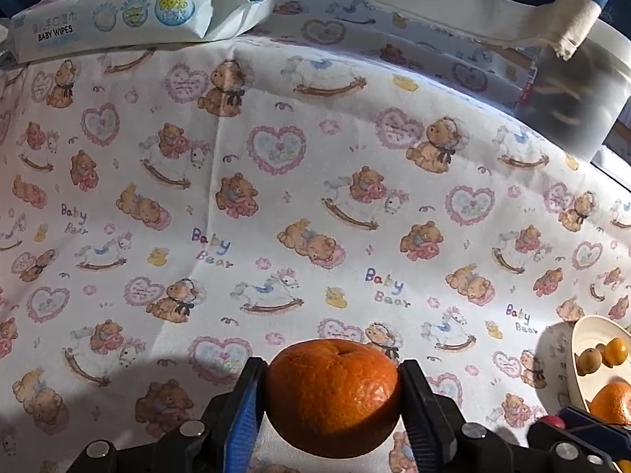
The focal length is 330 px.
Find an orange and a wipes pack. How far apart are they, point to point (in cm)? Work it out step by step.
Orange: at (332, 393), depth: about 9.6 cm
Wipes pack: at (195, 18), depth: about 12.9 cm
Difference in the image plane: about 19.6 cm
Depth difference = 12.9 - 9.6 = 3.3 cm
Total distance = sqrt(difference in the image plane^2 + depth difference^2) = sqrt(19.6^2 + 3.3^2) = 19.9 cm
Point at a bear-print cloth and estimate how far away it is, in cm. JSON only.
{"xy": [183, 214], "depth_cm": 22.0}
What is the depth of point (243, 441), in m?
0.085
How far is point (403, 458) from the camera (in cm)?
15.5
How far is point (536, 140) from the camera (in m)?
0.175
